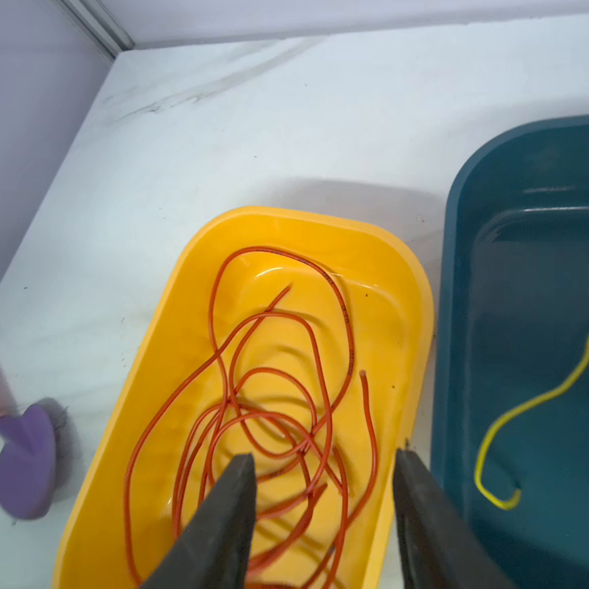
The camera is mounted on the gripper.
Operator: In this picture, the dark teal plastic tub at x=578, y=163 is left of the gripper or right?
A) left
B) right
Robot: B)
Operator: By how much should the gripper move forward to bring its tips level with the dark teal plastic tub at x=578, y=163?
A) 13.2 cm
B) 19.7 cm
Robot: A)
